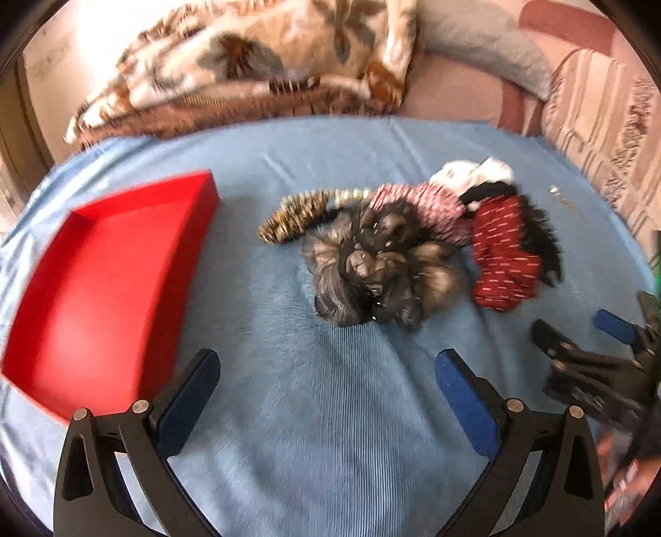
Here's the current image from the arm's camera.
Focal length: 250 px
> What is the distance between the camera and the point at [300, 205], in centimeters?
Approx. 20.6 centimeters.
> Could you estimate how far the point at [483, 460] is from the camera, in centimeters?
Approx. 9.9 centimeters.
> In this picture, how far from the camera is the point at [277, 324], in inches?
Approx. 6.1 inches.
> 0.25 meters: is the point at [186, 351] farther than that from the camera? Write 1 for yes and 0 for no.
0
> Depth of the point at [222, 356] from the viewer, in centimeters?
Approx. 14.2 centimeters.
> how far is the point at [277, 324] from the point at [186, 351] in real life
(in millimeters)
Approx. 65 millimeters.
